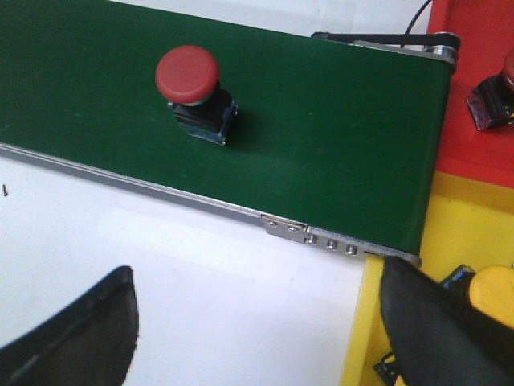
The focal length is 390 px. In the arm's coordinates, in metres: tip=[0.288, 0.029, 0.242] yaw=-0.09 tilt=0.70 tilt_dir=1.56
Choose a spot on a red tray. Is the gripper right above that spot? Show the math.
Red tray: at (471, 153)
Going straight down, the gripper lands at: (283, 313)
Offset right in the picture ~ 0.169 m
Offset up in the picture ~ 0.128 m
Picture right, in the arm's axes = (cos(yaw), sin(yaw)) = (cos(-0.09), sin(-0.09)) = (0.996, -0.090)
Picture up, in the arm's axes = (-sin(yaw), cos(yaw)) = (0.090, 0.996)
Move = offset right * picture right + offset up * picture up = 0.169 * (0.996, -0.090) + 0.128 * (0.090, 0.996) = (0.180, 0.112) m
Goal = tip + move = (0.288, 0.029) + (0.180, 0.112) = (0.468, 0.141) m
Distance to move = sqrt(0.180**2 + 0.112**2) = 0.212 m
Lined up (within 0.02 m)? 0.212 >= 0.02, so no
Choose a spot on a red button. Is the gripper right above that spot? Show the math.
Red button: at (188, 70)
Going straight down, the gripper lands at: (283, 313)
Offset right in the picture ~ -0.045 m
Offset up in the picture ~ 0.129 m
Picture right, in the arm's axes = (cos(yaw), sin(yaw)) = (cos(-0.09), sin(-0.09)) = (0.996, -0.090)
Picture up, in the arm's axes = (-sin(yaw), cos(yaw)) = (0.090, 0.996)
Move = offset right * picture right + offset up * picture up = -0.045 * (0.996, -0.090) + 0.129 * (0.090, 0.996) = (-0.033, 0.133) m
Goal = tip + move = (0.288, 0.029) + (-0.033, 0.133) = (0.255, 0.162) m
Distance to move = sqrt((-0.033)**2 + 0.133**2) = 0.137 m
Lined up (within 0.02 m)? 0.137 >= 0.02, so no
